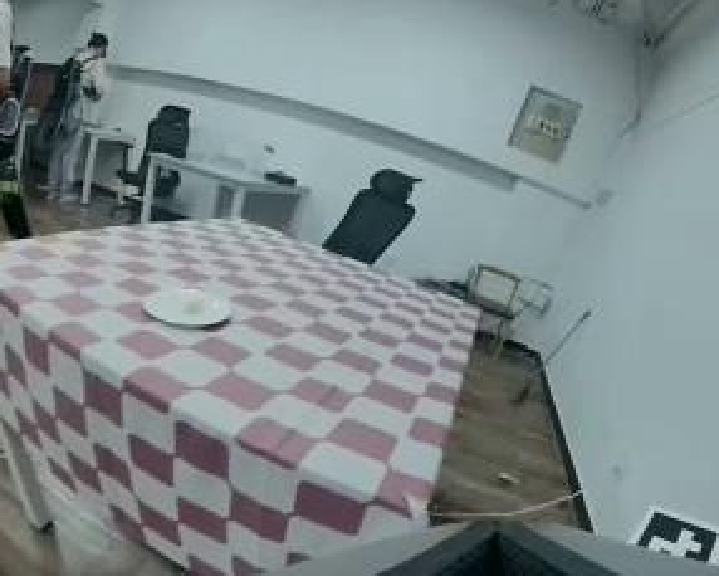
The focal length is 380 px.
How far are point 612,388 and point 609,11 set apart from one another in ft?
9.819

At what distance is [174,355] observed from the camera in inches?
22.17

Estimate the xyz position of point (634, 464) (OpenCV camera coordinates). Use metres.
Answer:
(0.991, 0.659, 1.062)

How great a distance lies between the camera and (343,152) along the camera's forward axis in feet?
10.994

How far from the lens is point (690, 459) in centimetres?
78.4

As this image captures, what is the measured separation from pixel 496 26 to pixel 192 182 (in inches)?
122.50

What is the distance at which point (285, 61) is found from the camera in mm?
3302

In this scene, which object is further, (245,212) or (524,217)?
(245,212)

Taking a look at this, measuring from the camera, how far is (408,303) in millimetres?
1098

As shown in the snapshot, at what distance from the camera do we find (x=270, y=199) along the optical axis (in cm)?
349.4

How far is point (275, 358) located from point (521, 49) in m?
3.272

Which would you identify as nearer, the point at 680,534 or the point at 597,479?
the point at 680,534

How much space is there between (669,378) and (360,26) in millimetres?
3459

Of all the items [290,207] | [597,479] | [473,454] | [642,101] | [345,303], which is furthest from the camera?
[290,207]

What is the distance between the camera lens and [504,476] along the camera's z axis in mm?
1506

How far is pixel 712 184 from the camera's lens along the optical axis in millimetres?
1153

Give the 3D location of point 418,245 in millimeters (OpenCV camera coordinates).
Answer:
(497, -376, 3310)

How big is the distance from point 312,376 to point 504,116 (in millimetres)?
3008

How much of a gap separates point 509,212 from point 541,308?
89.0cm

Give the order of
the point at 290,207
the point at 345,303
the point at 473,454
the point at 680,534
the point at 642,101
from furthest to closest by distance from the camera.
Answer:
1. the point at 290,207
2. the point at 642,101
3. the point at 473,454
4. the point at 345,303
5. the point at 680,534

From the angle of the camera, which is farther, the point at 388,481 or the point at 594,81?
the point at 594,81

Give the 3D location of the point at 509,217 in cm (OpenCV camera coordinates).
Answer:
(122.1, -62.3, 303.3)

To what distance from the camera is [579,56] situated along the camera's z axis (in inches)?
101.93
